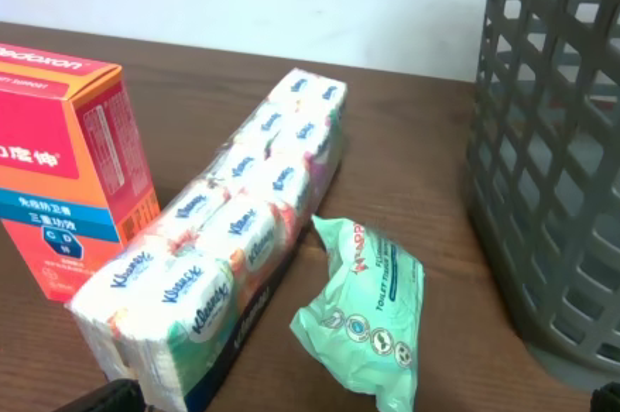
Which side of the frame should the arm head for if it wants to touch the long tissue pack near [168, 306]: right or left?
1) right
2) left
2
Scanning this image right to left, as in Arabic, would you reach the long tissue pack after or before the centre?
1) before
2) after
2
